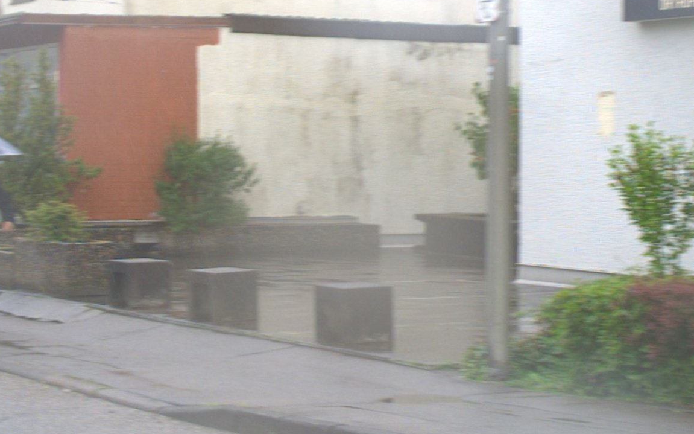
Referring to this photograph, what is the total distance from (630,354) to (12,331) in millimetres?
7580

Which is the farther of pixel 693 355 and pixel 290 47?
pixel 290 47

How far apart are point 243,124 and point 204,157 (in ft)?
3.39

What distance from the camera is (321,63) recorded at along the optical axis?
92.5ft

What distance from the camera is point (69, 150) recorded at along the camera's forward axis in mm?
23501

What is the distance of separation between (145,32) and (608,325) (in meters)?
15.7

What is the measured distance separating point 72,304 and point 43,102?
189 inches

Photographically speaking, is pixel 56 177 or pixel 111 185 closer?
pixel 56 177

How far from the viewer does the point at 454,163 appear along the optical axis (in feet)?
95.8

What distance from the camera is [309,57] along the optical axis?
2809 cm

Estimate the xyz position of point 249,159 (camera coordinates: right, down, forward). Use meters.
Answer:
(-1.27, -0.74, 27.04)

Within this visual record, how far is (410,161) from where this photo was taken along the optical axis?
2889cm

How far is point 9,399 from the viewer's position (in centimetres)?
1317

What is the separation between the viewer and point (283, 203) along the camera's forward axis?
2798 centimetres

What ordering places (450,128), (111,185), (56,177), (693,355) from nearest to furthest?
1. (693,355)
2. (56,177)
3. (111,185)
4. (450,128)

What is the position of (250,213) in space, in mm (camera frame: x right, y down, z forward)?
(-1271, -48, 27176)

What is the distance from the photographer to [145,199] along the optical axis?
27054 mm

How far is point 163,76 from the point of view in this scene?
27118 millimetres

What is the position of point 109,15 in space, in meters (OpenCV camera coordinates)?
(-3.08, -2.59, 26.71)

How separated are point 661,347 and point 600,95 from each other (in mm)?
8447

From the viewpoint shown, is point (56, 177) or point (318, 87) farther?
point (318, 87)

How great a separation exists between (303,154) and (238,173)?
4.81 ft

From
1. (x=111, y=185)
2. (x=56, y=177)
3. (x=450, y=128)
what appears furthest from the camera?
(x=450, y=128)
